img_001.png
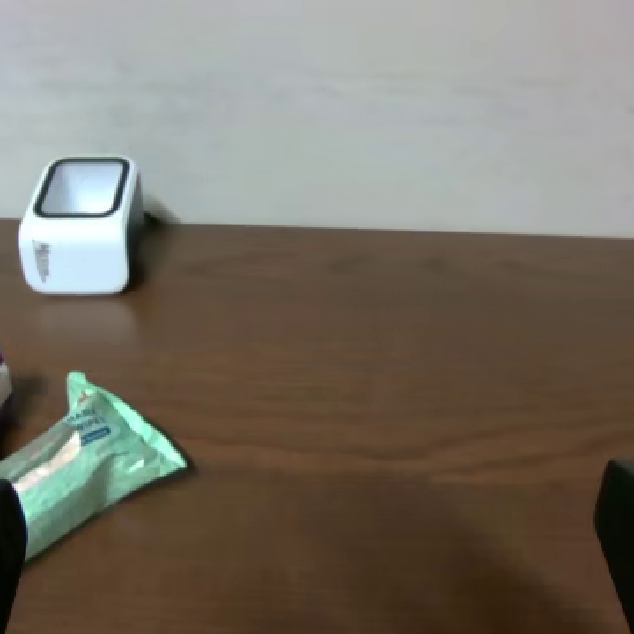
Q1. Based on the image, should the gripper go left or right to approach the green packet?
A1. left

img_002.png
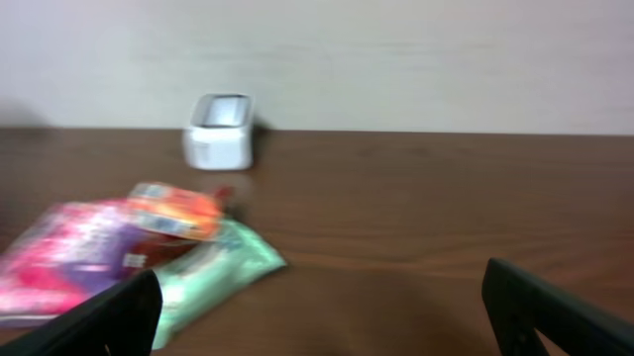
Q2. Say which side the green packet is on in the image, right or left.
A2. left

